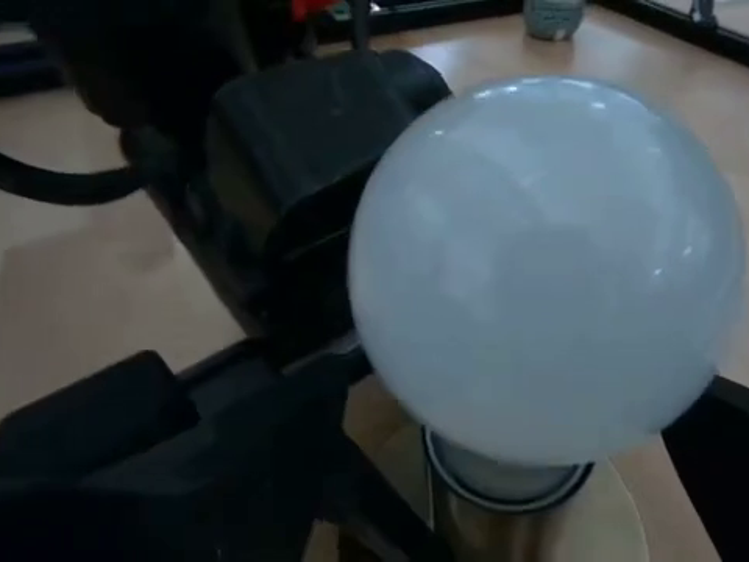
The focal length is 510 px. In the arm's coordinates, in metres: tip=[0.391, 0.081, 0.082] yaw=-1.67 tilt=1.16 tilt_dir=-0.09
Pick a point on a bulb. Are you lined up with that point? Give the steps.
Bulb: at (546, 270)
Going straight down, the gripper lands at: (500, 369)
Gap right in the picture: about 0.003 m
Gap up in the picture: about -0.020 m, ignoring height (the point only appears above the landing spot because of the viewpoint)
Picture right, in the arm's axes = (cos(yaw), sin(yaw)) = (cos(-1.67), sin(-1.67)) = (-0.099, -0.995)
Picture up, in the arm's axes = (-sin(yaw), cos(yaw)) = (0.995, -0.099)
Move = gap right * picture right + gap up * picture up = 0.003 * (-0.099, -0.995) + (-0.020) * (0.995, -0.099) = (-0.020, -0.001) m
Target = tip + move = (0.391, 0.081) + (-0.020, -0.001) = (0.371, 0.080) m
Length of the move = sqrt((-0.020)^2 + (-0.001)^2) = 0.02002 m
Lined up (within 0.02 m)? 0.02002 >= 0.02, so no
